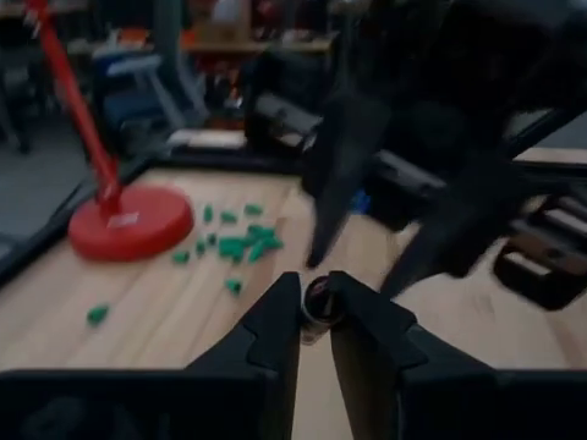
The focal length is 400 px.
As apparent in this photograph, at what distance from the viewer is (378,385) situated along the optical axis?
0.069m

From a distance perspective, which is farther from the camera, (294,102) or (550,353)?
(550,353)

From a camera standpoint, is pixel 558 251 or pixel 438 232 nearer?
pixel 438 232

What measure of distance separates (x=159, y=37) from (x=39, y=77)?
6.746 feet

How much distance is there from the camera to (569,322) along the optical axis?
0.348 m

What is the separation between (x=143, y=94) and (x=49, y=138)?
1688mm

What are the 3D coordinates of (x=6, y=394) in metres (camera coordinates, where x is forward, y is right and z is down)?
(0.033, -0.024, 0.015)

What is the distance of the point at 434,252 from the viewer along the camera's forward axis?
0.485 feet

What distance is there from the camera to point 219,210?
20.81 inches

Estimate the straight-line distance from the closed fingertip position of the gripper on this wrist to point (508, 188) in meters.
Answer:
0.098

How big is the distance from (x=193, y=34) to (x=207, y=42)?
91 millimetres

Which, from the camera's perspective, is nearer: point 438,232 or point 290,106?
point 438,232

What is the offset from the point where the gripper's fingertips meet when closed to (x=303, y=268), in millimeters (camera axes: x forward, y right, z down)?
(311, 3, 31)

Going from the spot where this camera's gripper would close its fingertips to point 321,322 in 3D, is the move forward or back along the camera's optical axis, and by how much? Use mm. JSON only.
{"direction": "back", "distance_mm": 18}

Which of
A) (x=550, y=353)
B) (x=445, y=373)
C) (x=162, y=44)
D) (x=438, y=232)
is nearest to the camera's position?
(x=445, y=373)

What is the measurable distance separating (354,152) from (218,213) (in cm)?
38.0

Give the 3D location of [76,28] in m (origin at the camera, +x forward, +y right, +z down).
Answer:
(3.516, -1.962, -1.731)

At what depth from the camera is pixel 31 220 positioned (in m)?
2.163

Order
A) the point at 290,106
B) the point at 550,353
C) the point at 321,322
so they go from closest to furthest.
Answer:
the point at 321,322, the point at 290,106, the point at 550,353

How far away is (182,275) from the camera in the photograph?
0.415 m

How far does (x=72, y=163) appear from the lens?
2.839 metres

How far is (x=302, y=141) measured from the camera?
216 millimetres

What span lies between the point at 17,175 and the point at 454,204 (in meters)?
3.232

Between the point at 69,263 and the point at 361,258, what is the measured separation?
326mm

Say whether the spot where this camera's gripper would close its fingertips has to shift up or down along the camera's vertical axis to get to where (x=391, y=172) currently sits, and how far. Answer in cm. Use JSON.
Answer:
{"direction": "up", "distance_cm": 4.3}

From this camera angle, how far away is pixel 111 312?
0.369 meters

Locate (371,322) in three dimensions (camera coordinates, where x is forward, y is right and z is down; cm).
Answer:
(7.5, 1.5, 1.9)
